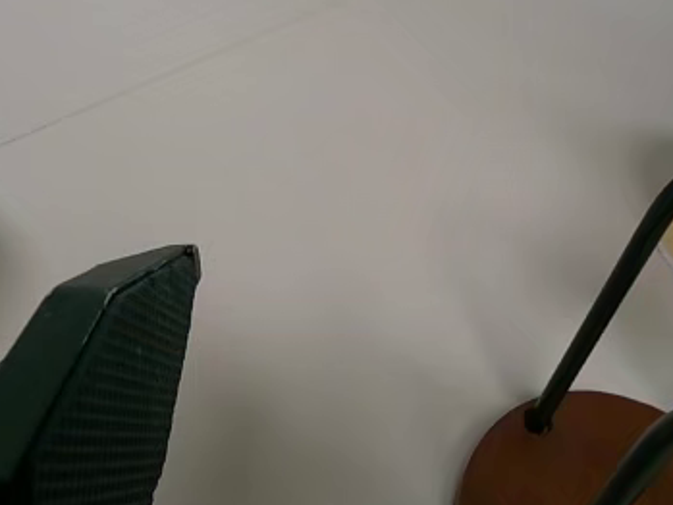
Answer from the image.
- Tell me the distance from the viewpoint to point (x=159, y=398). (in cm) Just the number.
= 9.0
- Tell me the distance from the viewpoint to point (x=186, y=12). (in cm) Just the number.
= 41.5
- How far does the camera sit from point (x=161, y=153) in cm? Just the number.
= 33.5
